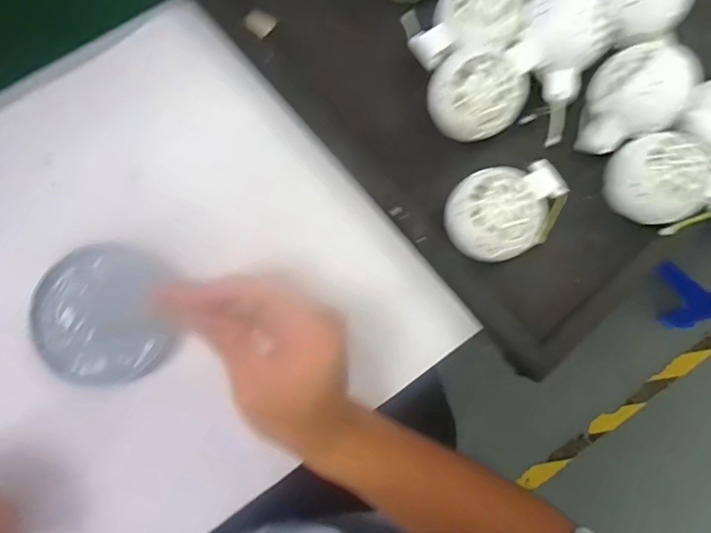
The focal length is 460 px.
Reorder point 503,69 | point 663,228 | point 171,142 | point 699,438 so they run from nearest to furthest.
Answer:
point 503,69 → point 663,228 → point 171,142 → point 699,438

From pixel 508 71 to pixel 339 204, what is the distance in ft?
0.518

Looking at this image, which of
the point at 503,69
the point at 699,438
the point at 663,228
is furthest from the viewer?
the point at 699,438

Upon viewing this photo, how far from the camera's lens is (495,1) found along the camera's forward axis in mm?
319

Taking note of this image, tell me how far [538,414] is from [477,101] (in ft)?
2.972

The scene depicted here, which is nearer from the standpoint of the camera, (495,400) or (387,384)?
(387,384)

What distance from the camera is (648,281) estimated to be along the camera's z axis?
3.611ft

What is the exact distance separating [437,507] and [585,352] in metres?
0.880

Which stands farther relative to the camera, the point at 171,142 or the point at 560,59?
the point at 171,142

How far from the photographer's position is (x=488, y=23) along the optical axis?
0.326m

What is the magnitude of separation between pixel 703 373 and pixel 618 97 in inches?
38.64

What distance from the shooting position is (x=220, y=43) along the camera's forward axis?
370 millimetres

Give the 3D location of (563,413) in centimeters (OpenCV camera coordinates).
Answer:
(46.8, 33.1, 102.3)

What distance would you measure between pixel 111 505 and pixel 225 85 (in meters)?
0.333

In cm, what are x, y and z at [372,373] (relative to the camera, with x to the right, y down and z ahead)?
(1.3, 8.0, 33.9)

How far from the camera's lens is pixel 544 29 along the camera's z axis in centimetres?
32.0

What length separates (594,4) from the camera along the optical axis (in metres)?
0.315

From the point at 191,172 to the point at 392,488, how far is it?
0.320 m

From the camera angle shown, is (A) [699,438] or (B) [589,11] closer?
(B) [589,11]

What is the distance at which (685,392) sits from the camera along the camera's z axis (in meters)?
1.021

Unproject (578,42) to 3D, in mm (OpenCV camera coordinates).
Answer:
(158, -158, 322)

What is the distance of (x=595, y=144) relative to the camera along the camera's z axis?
0.337 m

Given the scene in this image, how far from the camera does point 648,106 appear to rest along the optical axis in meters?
0.321
